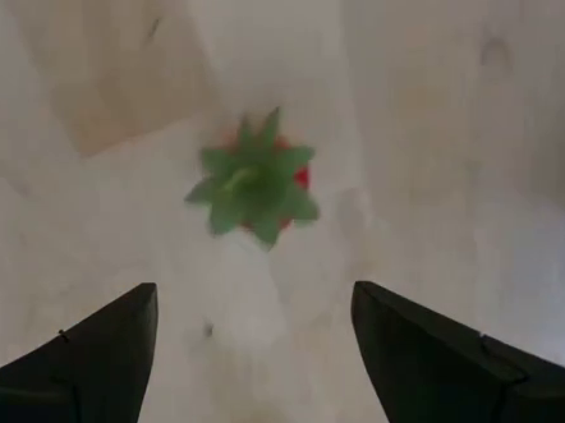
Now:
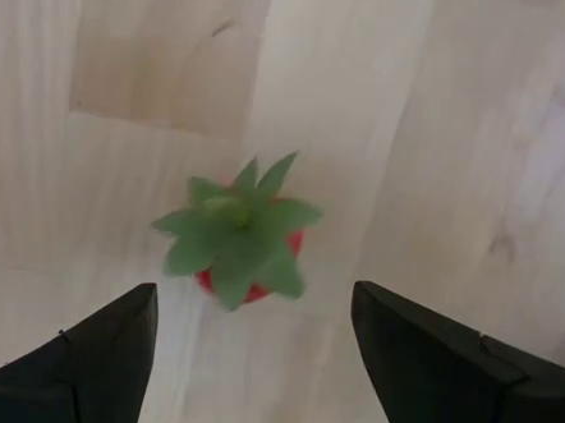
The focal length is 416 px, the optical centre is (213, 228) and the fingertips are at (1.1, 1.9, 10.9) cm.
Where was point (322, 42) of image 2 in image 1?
out of view
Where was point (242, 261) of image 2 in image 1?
[265, 207]
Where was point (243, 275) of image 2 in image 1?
[270, 215]
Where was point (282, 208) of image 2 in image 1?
[284, 156]
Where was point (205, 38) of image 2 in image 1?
[146, 41]
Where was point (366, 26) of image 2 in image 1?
out of view
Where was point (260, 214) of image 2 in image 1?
[268, 165]
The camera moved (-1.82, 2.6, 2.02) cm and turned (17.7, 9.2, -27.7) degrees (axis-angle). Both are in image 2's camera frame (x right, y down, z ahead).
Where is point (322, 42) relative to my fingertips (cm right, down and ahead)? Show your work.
Match in image 1: out of view, so can't triangulate
Estimated depth ≈ 11.4 cm
Right of the camera = (x − centre x) × depth / focal length = (322 − 213) × 11.4 / 416 = 3.0 cm
Down from the camera = (y − centre y) × depth / focal length = (42 − 228) × 11.4 / 416 = -5.1 cm
Offset = (right, down, depth) − fingertips = (3.0, -5.1, 11.4) − (1.1, 1.9, 10.9) = (1.9, -7.0, 0.5) cm
Would closing now pinch that exact spot? no
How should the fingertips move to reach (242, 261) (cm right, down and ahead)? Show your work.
Match in image 1: (265, 207)
Lens distortion: small
Without the rotation = (265, 207) rotated by (-17.7, -9.2, 27.7) degrees = (173, 344)
Disparity in y = 344 − 261 = 83 px
Pixels from centre = 344 − 228 = 116 px
Depth = (focal length × move down − pixels from centre × move ahead) / disparity = (416 × 2.6 − 116 × 2.02) / 83 = (1081.6 − 234.32) / 83 = 847.28 / 83 = 10.2 cm
Right of the camera = (x − centre x) × depth / focal length = (242 − 213) × 10.2 / 416 = 0.7 cm
Down from the camera = (y − centre y) × depth / focal length = (261 − 228) × 10.2 / 416 = 0.8 cm
Offset = (right, down, depth) − fingertips = (0.7, 0.8, 10.2) − (1.1, 1.9, 10.9) = (-0.4, -1.1, -0.7) cm
Would closing now pinch that exact spot? maybe
